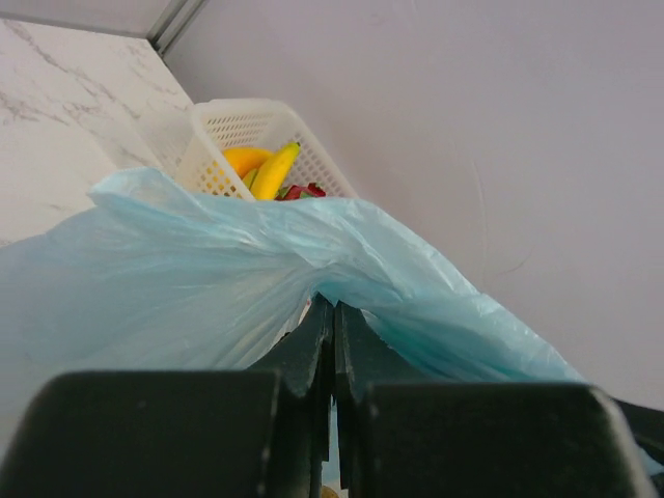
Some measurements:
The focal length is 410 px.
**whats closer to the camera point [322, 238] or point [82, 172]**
point [322, 238]

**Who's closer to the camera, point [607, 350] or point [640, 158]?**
point [640, 158]

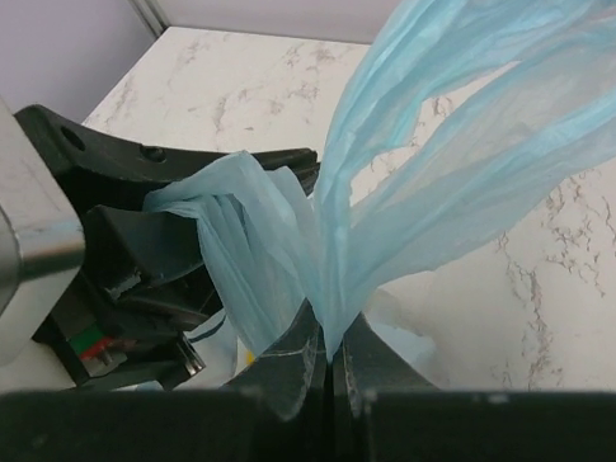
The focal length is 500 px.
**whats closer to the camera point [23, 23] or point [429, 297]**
point [429, 297]

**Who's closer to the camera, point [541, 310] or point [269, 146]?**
point [541, 310]

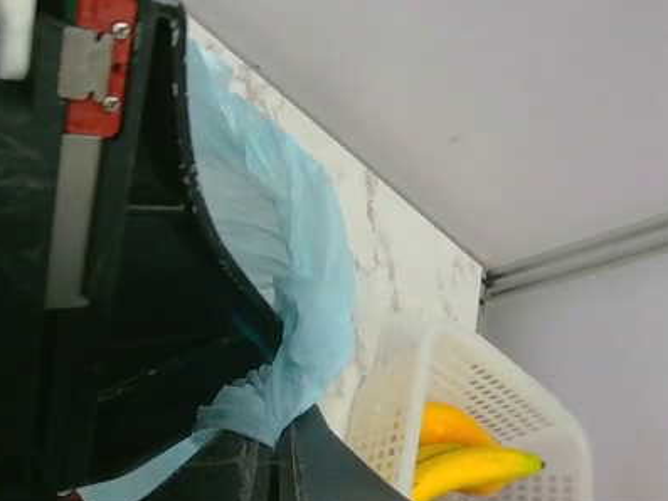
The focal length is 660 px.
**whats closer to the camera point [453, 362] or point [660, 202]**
point [453, 362]

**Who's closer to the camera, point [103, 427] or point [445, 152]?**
point [103, 427]

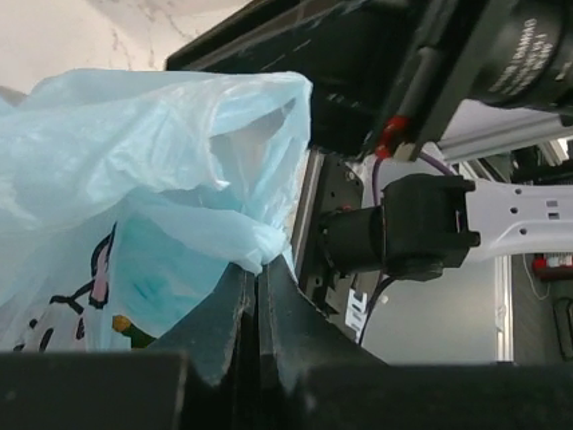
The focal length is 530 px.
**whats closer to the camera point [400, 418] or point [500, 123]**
point [400, 418]

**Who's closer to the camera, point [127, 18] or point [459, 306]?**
point [127, 18]

